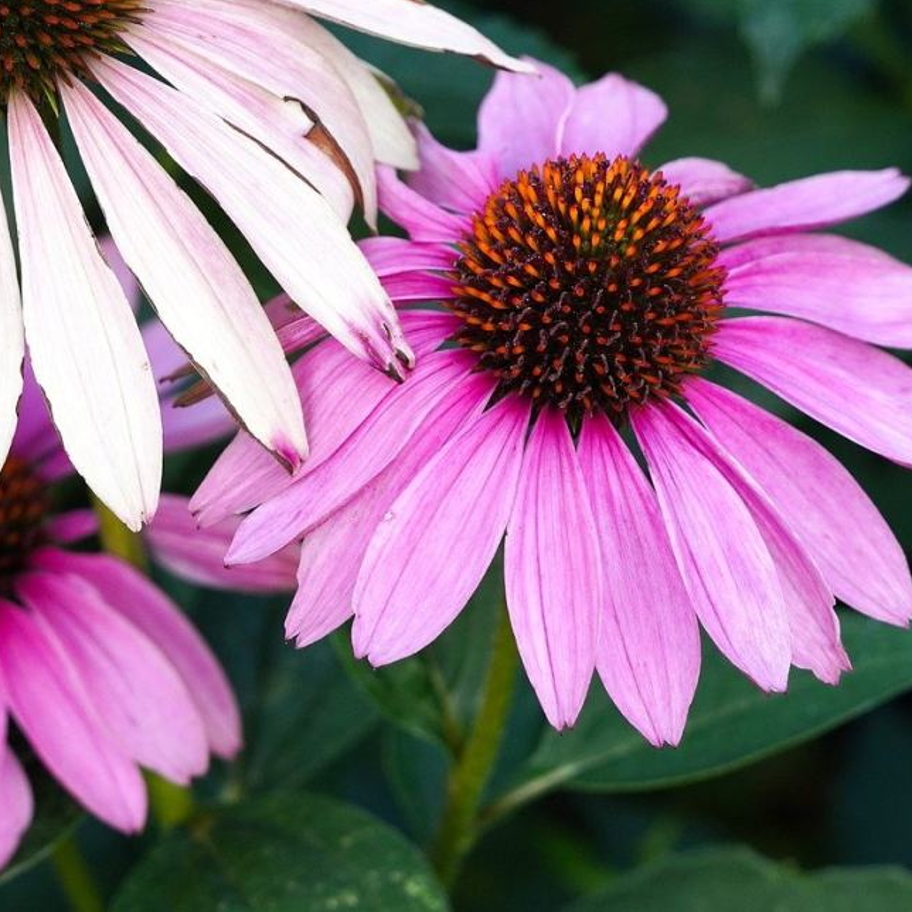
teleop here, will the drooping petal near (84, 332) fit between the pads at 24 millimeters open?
Yep

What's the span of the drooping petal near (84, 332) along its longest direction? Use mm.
43 millimeters

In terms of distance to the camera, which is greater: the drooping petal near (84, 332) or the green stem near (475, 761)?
The green stem

